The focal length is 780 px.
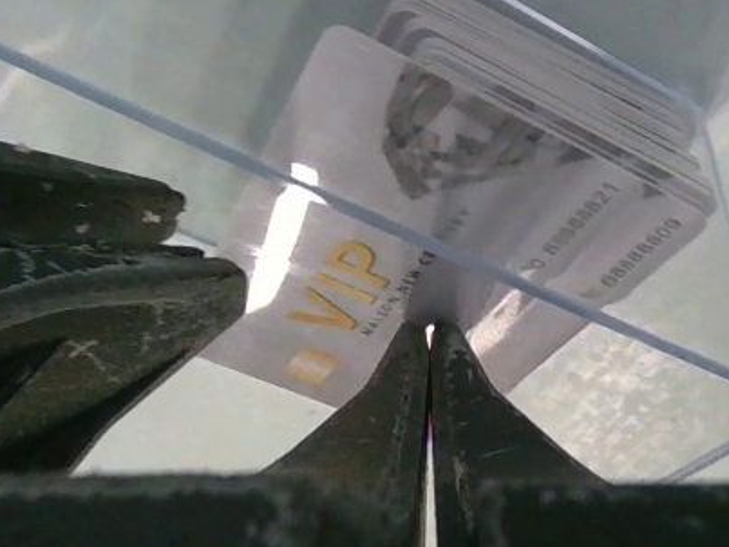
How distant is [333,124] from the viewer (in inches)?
4.64

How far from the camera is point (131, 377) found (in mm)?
114

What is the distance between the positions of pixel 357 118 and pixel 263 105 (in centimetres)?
4.0

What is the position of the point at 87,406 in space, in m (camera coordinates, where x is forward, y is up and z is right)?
(0.111, -0.018, -0.038)

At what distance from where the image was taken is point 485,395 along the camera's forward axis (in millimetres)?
105

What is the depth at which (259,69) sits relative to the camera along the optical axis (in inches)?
5.69

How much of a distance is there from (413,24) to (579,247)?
0.045 meters

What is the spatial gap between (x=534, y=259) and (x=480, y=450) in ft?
0.166

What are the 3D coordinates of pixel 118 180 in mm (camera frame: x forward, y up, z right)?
(116, 14, -35)

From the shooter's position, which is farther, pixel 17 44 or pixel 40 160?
pixel 17 44

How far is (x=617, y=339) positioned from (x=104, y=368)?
0.404ft

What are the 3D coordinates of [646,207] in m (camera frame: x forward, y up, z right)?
(0.118, 0.010, 0.044)

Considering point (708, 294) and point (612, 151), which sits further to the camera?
point (708, 294)

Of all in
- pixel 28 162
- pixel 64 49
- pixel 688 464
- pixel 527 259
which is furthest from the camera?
pixel 688 464

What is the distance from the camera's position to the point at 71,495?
0.036 meters

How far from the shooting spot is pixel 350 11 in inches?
5.23

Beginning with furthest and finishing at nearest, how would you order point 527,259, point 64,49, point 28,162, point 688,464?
point 688,464 → point 64,49 → point 527,259 → point 28,162

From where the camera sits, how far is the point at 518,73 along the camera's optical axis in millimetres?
116

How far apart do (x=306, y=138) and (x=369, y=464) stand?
56 millimetres

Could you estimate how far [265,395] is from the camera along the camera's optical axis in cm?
22.5

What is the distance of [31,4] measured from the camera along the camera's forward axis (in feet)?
0.469

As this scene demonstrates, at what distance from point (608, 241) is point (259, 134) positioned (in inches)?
2.84

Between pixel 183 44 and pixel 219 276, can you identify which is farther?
pixel 183 44
